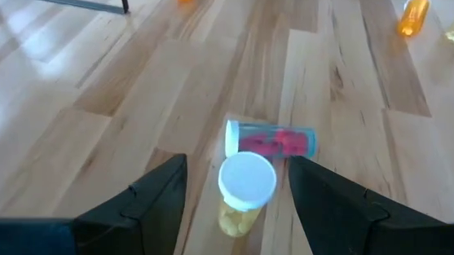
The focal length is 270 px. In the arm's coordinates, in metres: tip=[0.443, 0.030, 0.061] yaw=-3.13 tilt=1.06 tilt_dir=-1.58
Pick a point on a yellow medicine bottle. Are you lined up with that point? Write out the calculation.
Yellow medicine bottle: at (243, 192)
Where the gripper would land if lowered vertically: (240, 182)
Error right in the picture ~ 0.001 m
Error up in the picture ~ -0.005 m
Picture right, in the arm's axes = (cos(yaw), sin(yaw)) = (cos(-3.13), sin(-3.13)) = (-1.000, -0.012)
Picture up, in the arm's axes = (-sin(yaw), cos(yaw)) = (0.012, -1.000)
Move = error right * picture right + error up * picture up = 0.001 * (-1.000, -0.012) + (-0.005) * (0.012, -1.000) = (-0.001, 0.005) m
New position = tip + move = (0.443, 0.030) + (-0.001, 0.005) = (0.442, 0.035) m
Distance to move = sqrt((-0.001)**2 + 0.005**2) = 0.005 m
Lined up (within 0.02 m)? 0.005 < 0.02, so yes
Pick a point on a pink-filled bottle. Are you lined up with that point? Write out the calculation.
Pink-filled bottle: at (273, 141)
Where the gripper would land if lowered vertically: (240, 182)
Error right in the picture ~ 0.030 m
Error up in the picture ~ 0.055 m
Picture right, in the arm's axes = (cos(yaw), sin(yaw)) = (cos(-3.13), sin(-3.13)) = (-1.000, -0.012)
Picture up, in the arm's axes = (-sin(yaw), cos(yaw)) = (0.012, -1.000)
Move = error right * picture right + error up * picture up = 0.030 * (-1.000, -0.012) + 0.055 * (0.012, -1.000) = (-0.029, -0.055) m
New position = tip + move = (0.443, 0.030) + (-0.029, -0.055) = (0.414, -0.025) m
Distance to move = sqrt((-0.029)**2 + (-0.055)**2) = 0.062 m
Lined up (within 0.02 m)? 0.062 >= 0.02, so no
